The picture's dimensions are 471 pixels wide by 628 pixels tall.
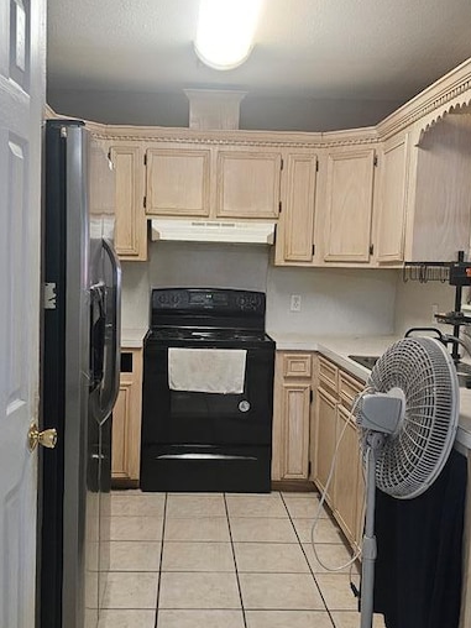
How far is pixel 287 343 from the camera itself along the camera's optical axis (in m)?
4.05

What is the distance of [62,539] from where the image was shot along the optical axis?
6.12ft

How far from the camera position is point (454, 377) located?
1817 millimetres

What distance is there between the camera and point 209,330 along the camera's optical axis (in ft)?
14.0

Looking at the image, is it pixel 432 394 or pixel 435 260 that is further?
pixel 435 260

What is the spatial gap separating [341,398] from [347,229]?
1.20m

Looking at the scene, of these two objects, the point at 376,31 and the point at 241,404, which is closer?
the point at 376,31

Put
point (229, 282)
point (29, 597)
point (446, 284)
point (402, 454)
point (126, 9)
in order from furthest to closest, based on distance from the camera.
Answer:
point (229, 282) → point (446, 284) → point (126, 9) → point (402, 454) → point (29, 597)

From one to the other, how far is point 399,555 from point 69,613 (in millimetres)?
1070

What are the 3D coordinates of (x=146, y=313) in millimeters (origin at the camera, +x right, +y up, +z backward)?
(-605, 3, -4400)

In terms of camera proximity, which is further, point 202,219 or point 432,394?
point 202,219

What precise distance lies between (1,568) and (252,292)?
125 inches

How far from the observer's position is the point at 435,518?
6.40ft

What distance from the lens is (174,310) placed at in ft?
14.2

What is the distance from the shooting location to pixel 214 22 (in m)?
2.81

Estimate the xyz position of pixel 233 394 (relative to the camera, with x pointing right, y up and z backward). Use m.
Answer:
(-0.02, -0.48, -3.84)

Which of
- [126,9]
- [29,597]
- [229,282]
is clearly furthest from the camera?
[229,282]

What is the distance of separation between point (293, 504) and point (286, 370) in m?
0.78

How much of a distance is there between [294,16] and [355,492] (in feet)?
7.19

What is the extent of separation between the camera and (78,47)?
345cm

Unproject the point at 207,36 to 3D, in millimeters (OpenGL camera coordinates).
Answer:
(-131, 1256, -2975)

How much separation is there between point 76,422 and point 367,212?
267 centimetres

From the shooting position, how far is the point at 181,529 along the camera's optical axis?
335 cm
